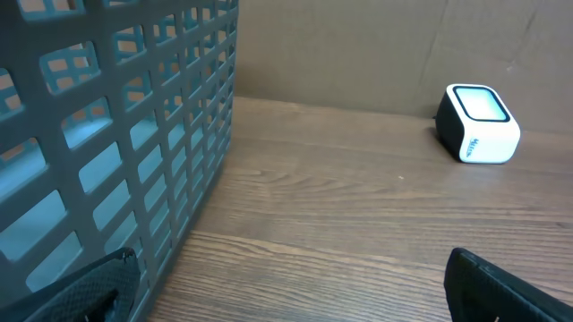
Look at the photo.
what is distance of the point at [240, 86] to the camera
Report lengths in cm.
approximately 62.5cm
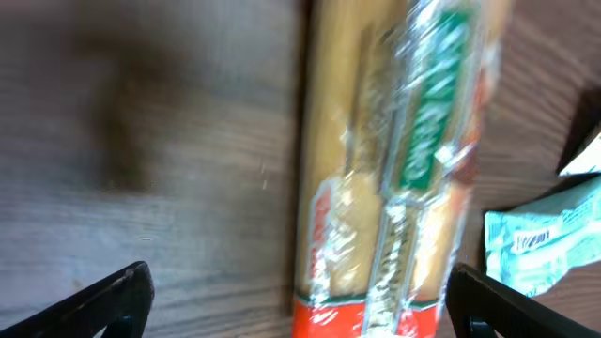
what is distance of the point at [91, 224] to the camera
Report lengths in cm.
approximately 11.3cm
